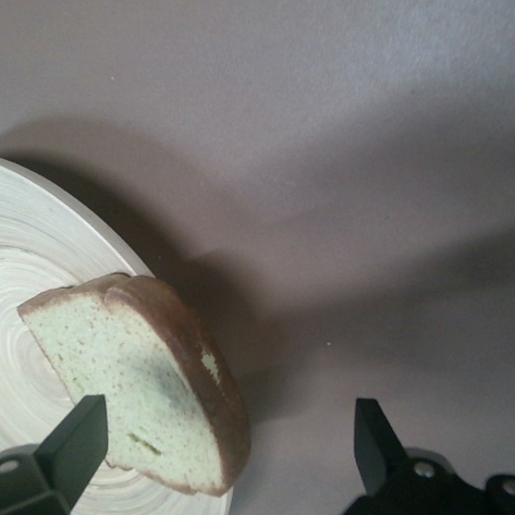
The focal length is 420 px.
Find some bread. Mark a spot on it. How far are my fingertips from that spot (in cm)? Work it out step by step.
Where the fingertips would meet: pixel (235, 408), depth: about 16.4 cm
Bread: pixel (119, 335), depth: about 18.1 cm
Forward = object depth - fingertip depth = 18.1 - 16.4 = 1.7 cm
Right of the fingertips: about -5.1 cm
Down from the fingertips: about -2.5 cm
Total distance = sqrt(forward^2 + right^2 + down^2) = sqrt(1.7^2 + (-5.1)^2 + (-2.5)^2) = 5.9 cm
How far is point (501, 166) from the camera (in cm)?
15.6
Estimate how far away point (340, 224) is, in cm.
18.7
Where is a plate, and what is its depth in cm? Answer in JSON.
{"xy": [0, 236], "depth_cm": 24.6}
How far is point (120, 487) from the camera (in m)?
0.29
